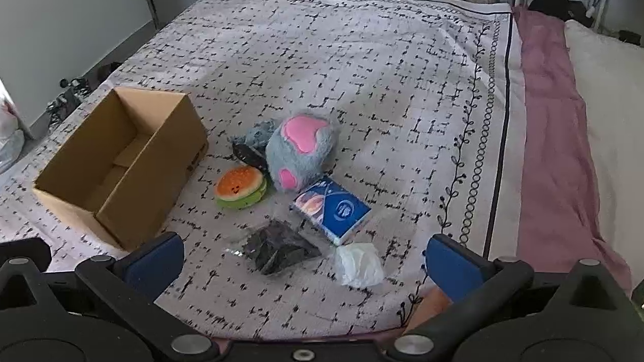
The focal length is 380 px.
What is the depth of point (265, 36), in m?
0.740
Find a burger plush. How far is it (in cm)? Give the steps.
Location: (240, 188)
Edges: (214, 198), (264, 177)
Apparent size = √((264 − 214)² + (198 − 177)²) = 54 px
Actual size ≈ 6.4 cm
Depth = focal length × actual size / apparent size = 380 × 6.4 / 54 = 45.0 cm
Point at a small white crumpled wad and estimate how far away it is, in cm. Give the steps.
Location: (360, 264)
Edges: (336, 272), (380, 260)
Apparent size = √((380 − 336)² + (272 − 260)²) = 46 px
Actual size ≈ 4.4 cm
Depth = focal length × actual size / apparent size = 380 × 4.4 / 46 = 36.3 cm
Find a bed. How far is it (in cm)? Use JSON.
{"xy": [344, 53], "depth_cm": 64.8}
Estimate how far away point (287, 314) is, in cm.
33.6
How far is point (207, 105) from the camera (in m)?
0.602
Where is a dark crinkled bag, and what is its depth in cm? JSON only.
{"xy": [280, 247], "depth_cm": 35.6}
